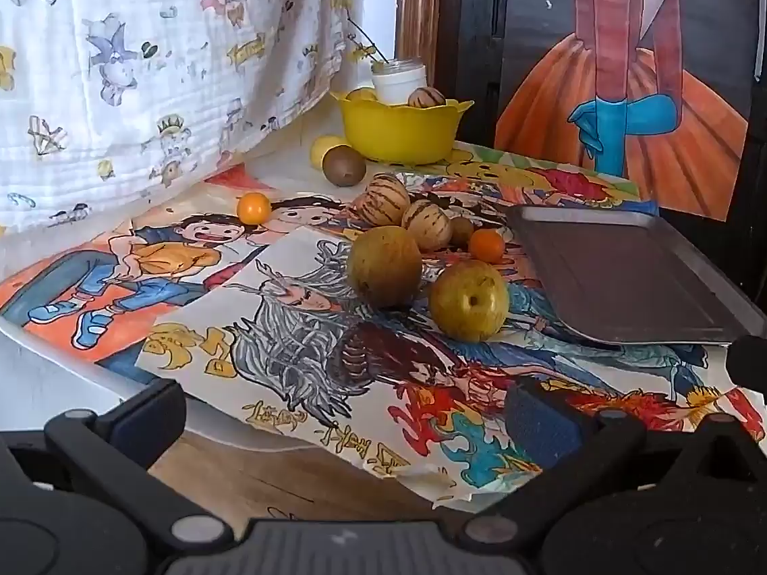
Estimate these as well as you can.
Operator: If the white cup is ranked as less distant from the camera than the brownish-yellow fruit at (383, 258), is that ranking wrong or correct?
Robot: wrong
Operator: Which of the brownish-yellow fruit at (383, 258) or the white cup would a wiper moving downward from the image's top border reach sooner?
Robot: the white cup
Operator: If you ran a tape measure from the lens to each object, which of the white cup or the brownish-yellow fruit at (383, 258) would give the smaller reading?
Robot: the brownish-yellow fruit
